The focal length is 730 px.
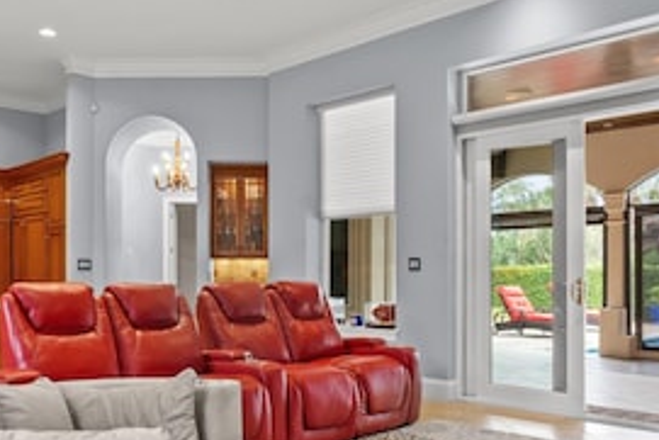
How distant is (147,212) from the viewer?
10.2 meters

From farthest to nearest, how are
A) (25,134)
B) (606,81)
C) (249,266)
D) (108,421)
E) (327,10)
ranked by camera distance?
1. (25,134)
2. (249,266)
3. (327,10)
4. (606,81)
5. (108,421)

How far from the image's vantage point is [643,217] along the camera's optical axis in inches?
368

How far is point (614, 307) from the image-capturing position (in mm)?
9503

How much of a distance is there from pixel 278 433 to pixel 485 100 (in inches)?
138

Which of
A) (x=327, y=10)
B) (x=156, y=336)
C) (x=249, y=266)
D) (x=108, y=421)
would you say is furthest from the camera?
(x=249, y=266)

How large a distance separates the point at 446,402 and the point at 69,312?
3.34 meters

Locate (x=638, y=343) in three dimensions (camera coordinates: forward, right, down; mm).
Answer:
(9383, 3806, 1570)

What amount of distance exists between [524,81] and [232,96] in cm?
316

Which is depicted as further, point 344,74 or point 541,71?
point 344,74

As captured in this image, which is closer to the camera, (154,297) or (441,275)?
(154,297)

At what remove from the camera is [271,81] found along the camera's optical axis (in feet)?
25.7

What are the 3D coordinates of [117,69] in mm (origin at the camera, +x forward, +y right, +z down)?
(7772, -2271, -1588)

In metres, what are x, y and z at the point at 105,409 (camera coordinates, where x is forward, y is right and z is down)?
(2.35, -0.75, 0.63)

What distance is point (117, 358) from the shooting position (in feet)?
13.2

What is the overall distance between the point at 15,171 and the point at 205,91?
2740 mm

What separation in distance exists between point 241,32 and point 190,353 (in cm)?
384

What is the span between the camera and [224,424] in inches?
102

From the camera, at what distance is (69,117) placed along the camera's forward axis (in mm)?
7585

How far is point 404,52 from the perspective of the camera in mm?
6699

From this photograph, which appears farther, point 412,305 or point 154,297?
point 412,305

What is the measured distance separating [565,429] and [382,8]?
3.80 metres

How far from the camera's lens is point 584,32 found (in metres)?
5.55
